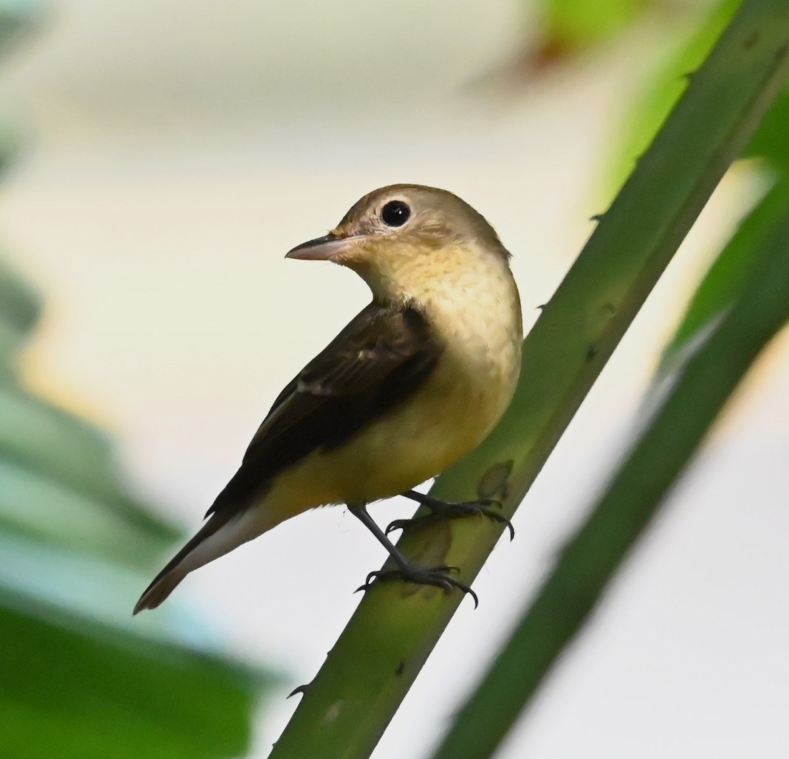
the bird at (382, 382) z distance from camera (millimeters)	318
